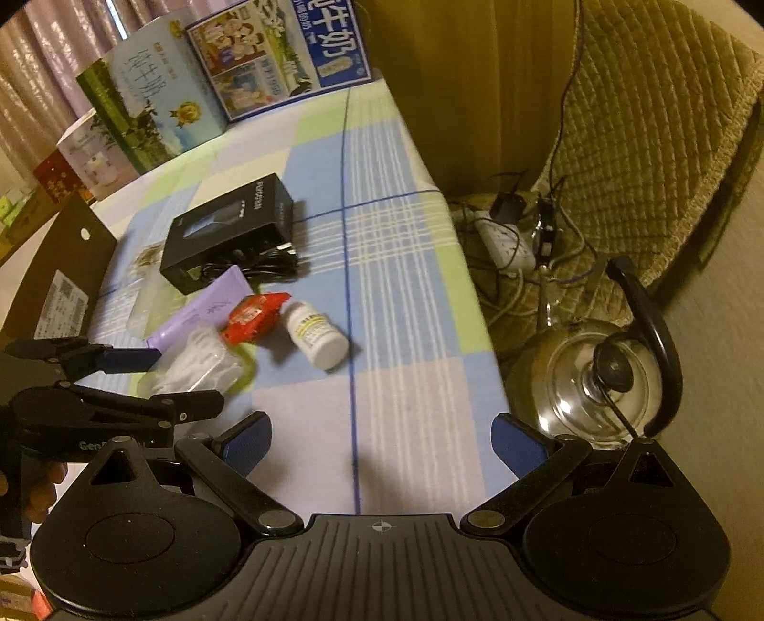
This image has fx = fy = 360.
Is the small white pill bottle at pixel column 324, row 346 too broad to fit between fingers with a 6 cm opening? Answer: No.
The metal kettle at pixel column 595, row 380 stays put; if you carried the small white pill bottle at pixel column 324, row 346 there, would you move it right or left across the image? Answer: Right.
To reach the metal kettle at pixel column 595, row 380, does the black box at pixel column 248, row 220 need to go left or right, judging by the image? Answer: Right.
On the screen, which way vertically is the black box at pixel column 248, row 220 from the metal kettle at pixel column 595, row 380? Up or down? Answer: Up.
